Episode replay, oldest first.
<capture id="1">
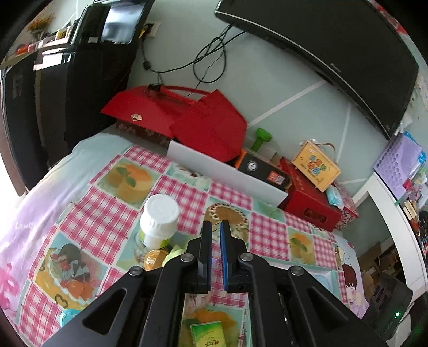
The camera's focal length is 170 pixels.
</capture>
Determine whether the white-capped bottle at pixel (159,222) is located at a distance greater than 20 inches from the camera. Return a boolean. false
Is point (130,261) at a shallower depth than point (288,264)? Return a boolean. true
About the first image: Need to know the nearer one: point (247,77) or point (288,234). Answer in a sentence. Comparing how far point (247,77) and point (288,234) are from the camera, the nearer is point (288,234).
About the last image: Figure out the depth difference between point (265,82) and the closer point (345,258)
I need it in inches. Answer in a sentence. Point (265,82) sits deeper in the scene than point (345,258), by 5.4 inches.
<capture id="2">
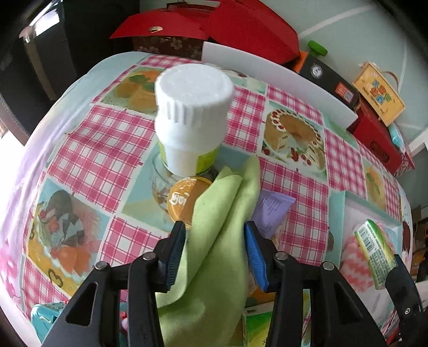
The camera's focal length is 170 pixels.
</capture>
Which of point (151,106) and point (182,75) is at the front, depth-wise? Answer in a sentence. Checking point (151,106) against point (182,75), the one with less depth is point (182,75).
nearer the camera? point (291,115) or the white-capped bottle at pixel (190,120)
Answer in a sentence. Depth-wise, of point (291,115) and the white-capped bottle at pixel (190,120), the nearer is the white-capped bottle at pixel (190,120).
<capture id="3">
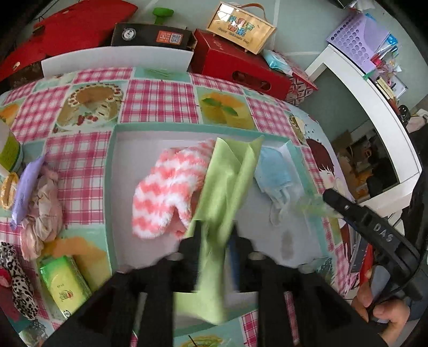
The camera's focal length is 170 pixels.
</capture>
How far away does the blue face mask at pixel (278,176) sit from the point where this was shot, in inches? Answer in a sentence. The z-distance from the camera to the blue face mask at pixel (278,176) is 8.7 inches.
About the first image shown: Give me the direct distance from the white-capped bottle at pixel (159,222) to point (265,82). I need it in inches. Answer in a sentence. The 3D distance between the white-capped bottle at pixel (159,222) and point (265,82) comes to 26.0 inches.
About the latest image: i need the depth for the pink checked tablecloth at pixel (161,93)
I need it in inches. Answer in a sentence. The range from the camera to the pink checked tablecloth at pixel (161,93) is 9.5 inches.
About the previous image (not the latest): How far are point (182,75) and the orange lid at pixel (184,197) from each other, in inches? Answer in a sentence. Measured point to point, point (182,75) and the orange lid at pixel (184,197) are 4.0 inches apart.
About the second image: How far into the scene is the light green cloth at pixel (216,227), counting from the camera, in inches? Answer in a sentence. Seen from the camera, the light green cloth at pixel (216,227) lies at a depth of 4.5 inches.
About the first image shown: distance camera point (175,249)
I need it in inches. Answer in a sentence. Looking through the camera, point (175,249) is about 9.9 inches away.
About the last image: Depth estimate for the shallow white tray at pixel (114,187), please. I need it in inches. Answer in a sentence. Seen from the camera, the shallow white tray at pixel (114,187) lies at a depth of 6.2 inches.
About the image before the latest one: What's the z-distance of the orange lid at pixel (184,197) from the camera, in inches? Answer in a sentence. From the lens, the orange lid at pixel (184,197) is about 5.7 inches away.
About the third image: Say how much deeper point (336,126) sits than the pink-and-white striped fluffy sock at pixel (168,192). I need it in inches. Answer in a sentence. Point (336,126) sits deeper in the scene than the pink-and-white striped fluffy sock at pixel (168,192), by 38.8 inches.
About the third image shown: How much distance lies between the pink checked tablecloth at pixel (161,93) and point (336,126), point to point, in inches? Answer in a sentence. A straight line from the pink checked tablecloth at pixel (161,93) to point (336,126) would be 61.0 inches long.
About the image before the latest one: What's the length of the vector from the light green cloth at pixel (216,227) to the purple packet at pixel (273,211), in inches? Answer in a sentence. The estimated distance from the purple packet at pixel (273,211) to the light green cloth at pixel (216,227) is 2.1 inches.
